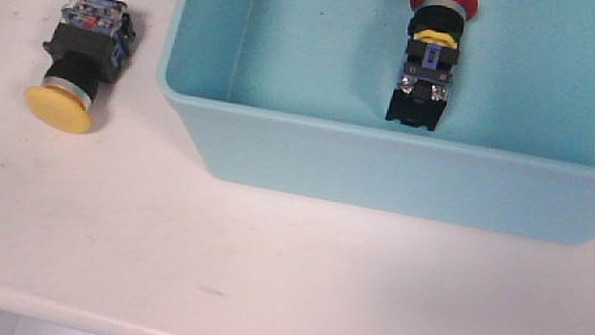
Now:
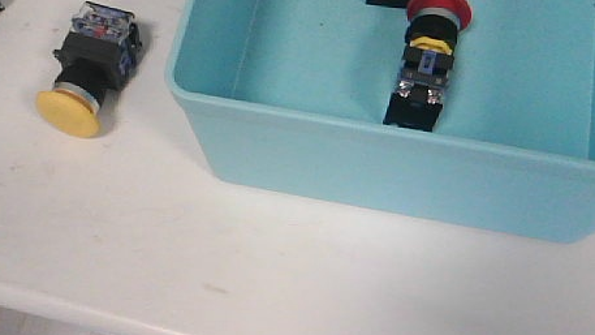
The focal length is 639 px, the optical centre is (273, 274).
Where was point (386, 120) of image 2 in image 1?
[387, 116]
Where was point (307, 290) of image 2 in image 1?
[305, 292]
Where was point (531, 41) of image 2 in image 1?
[539, 32]
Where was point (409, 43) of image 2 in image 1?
[413, 36]
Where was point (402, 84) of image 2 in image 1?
[406, 79]
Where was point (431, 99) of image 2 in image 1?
[435, 96]
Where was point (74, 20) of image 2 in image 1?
[64, 10]
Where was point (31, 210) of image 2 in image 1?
[22, 209]
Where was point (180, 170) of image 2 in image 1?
[175, 167]
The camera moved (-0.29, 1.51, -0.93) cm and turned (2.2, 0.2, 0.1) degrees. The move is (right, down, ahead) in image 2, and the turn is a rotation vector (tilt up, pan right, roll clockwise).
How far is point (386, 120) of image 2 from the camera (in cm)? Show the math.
Same point in image 1: (387, 116)
Lens distortion: small
Without the rotation = (387, 116) rotated by (-2.2, -0.2, -0.1) degrees = (383, 142)
Parallax in y = 142 - 120 = 22 px
Pixels from centre = 142 - 274 = -132 px
Depth = (focal length · move down - pixels from centre · move ahead) / parallax = (639 · 1.51 - (-132) · (-0.93)) / 22 = (964.89 - 122.76) / 22 = 842.13 / 22 = 38.3 cm
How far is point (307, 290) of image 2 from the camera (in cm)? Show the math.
Same point in image 1: (305, 292)
Lens distortion: small
Without the rotation = (305, 292) rotated by (-2.2, -0.2, -0.1) degrees = (303, 317)
Parallax in y = 317 - 290 = 27 px
Pixels from centre = 317 - 274 = 43 px
Depth = (focal length · move down - pixels from centre · move ahead) / parallax = (639 · 1.51 - 43 · (-0.93)) / 27 = (964.89 - (-39.99)) / 27 = 1004.88 / 27 = 37.2 cm
